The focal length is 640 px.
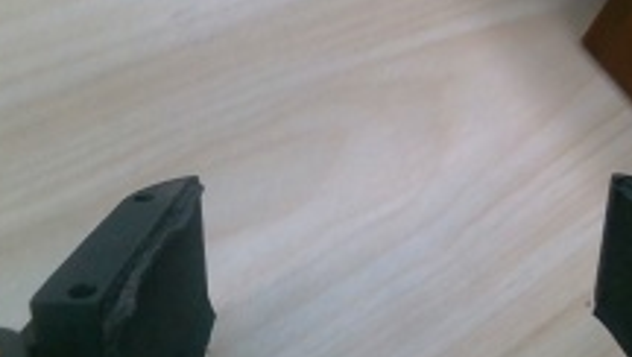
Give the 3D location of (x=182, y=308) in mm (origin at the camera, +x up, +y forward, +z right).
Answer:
(-16, 79, -16)

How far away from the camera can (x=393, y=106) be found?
156 millimetres

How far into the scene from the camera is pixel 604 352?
13.2 centimetres

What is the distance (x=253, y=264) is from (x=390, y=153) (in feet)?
0.138

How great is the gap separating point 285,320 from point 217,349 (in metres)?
0.014

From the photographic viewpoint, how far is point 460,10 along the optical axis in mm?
174

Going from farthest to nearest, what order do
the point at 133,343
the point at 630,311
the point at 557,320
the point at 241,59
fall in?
the point at 241,59 > the point at 557,320 > the point at 630,311 > the point at 133,343

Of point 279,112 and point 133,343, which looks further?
point 279,112

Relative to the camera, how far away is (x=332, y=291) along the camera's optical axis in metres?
0.133

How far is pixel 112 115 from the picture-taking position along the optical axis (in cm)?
14.8

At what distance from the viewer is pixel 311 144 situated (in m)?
0.149

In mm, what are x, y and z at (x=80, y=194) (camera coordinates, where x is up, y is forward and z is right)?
(-3, 138, -50)

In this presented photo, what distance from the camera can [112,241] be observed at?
0.072 meters

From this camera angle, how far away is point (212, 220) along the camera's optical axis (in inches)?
5.44

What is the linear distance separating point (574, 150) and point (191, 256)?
10.9cm

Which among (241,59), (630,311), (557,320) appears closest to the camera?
(630,311)

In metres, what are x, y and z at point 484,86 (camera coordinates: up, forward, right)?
(0.024, 0.162, 0.043)

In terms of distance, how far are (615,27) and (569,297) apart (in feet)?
0.231

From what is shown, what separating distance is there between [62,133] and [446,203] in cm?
8.8

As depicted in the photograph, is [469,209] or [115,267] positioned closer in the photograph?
[115,267]

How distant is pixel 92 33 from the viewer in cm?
15.9

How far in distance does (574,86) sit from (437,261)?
0.065 meters
